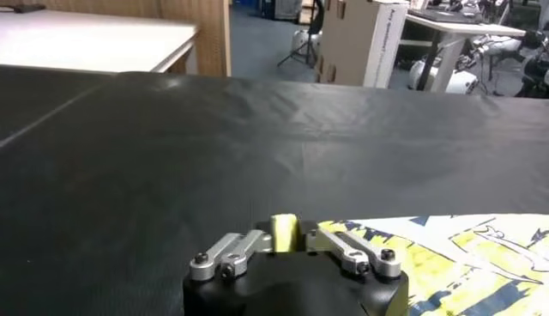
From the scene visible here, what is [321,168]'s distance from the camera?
30.7 cm

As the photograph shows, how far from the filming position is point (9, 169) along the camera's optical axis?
0.895 feet

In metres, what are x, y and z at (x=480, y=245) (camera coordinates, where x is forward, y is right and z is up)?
(0.224, 0.165, -0.069)

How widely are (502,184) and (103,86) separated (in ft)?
1.845

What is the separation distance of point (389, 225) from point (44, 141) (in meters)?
0.375

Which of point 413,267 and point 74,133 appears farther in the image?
point 74,133

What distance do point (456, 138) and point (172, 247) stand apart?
1.244 ft

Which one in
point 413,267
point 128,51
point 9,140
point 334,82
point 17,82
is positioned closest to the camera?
point 413,267

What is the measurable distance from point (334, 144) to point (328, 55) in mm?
1353

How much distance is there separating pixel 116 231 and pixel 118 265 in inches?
1.32

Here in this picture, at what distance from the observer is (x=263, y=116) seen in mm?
398

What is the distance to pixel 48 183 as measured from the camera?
26.0 cm

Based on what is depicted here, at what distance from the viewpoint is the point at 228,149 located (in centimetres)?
32.5

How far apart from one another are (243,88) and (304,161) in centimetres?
21.7

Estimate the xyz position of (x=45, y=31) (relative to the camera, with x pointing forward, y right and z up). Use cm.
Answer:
(76.9, -63.4, 35.1)

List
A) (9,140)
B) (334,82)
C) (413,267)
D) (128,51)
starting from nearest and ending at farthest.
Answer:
1. (413,267)
2. (9,140)
3. (128,51)
4. (334,82)

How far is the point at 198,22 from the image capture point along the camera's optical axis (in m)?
1.020

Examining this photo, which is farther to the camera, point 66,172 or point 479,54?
point 479,54

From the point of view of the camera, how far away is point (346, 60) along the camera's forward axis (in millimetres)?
1307

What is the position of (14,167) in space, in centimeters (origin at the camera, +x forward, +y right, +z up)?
(27.5, -25.8, -0.9)

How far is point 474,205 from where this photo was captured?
10.80 inches

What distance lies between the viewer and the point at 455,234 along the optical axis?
0.762 feet

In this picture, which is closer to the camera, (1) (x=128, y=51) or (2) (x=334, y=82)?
(1) (x=128, y=51)
